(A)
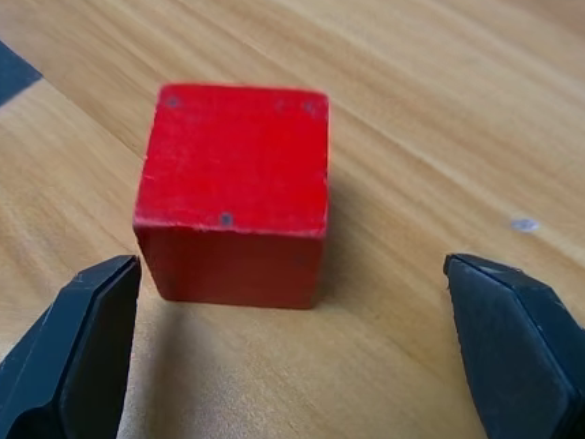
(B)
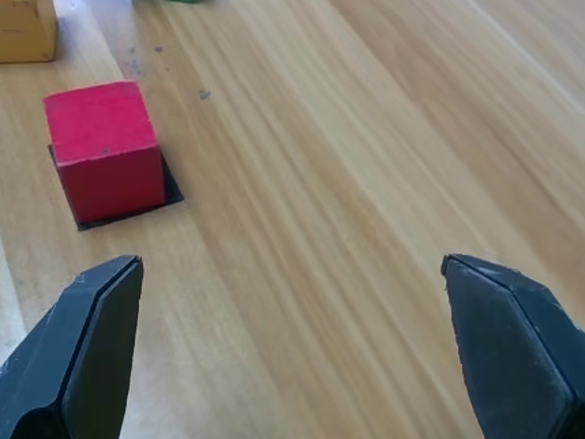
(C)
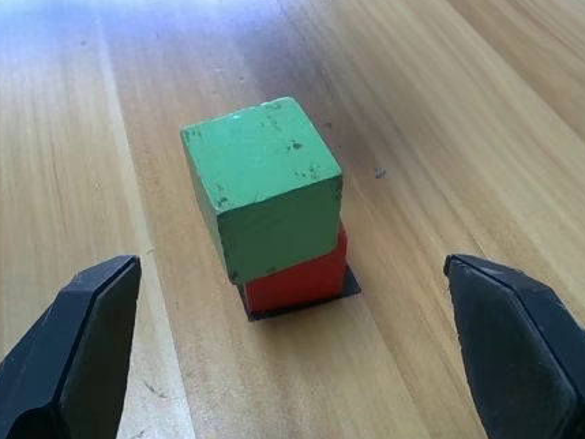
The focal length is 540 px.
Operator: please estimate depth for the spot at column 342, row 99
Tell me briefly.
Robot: The camera is 0.309 metres from the spot at column 342, row 99.
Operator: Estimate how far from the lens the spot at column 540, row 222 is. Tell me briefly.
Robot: Around 0.252 metres.
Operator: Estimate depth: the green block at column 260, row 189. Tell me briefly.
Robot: It's about 0.163 metres away.
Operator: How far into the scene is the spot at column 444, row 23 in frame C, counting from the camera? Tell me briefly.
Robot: Maybe 0.355 metres.
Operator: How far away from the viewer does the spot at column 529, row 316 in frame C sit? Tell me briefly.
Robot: Depth: 0.095 metres.
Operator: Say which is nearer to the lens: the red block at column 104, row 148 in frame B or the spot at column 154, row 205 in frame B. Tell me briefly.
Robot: The red block at column 104, row 148 in frame B.
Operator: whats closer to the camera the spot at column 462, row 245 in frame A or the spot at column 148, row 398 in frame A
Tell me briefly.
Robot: The spot at column 148, row 398 in frame A is in front.
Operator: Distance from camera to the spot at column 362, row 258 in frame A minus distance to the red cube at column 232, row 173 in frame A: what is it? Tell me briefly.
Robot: The spot at column 362, row 258 in frame A is farther by 0.035 metres.
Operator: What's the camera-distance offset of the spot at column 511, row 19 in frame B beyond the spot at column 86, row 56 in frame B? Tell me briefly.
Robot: About 0.070 metres further away.
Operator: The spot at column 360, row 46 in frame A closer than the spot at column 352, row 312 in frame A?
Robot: No
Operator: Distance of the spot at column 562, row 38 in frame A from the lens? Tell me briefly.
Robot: Maybe 0.198 metres.
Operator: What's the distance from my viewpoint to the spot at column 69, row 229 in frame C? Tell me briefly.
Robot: Close to 0.246 metres.
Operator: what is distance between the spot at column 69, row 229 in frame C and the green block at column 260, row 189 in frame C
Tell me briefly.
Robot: Around 0.129 metres, point to point.
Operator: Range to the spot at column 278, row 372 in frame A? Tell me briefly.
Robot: About 0.127 metres from the camera.
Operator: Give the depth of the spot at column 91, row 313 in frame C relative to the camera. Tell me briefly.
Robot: I'd estimate 0.097 metres.
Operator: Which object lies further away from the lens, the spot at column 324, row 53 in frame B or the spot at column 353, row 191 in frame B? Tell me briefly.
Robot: The spot at column 324, row 53 in frame B is deeper.
